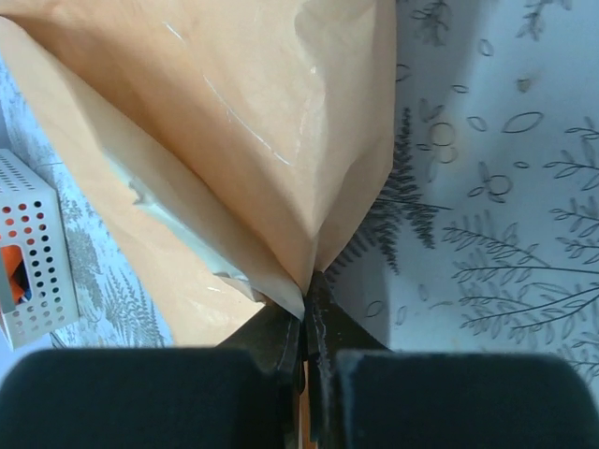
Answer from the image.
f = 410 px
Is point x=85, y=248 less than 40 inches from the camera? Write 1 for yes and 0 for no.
1
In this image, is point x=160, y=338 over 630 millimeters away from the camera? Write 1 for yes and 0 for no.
0
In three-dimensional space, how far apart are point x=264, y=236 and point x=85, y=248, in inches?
About 16.4 inches apart.
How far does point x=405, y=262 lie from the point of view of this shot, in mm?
It's about 152 millimeters away.
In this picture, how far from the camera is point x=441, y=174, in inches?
Roughly 5.3 inches.
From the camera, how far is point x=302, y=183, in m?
Somewhere near 0.111 meters.
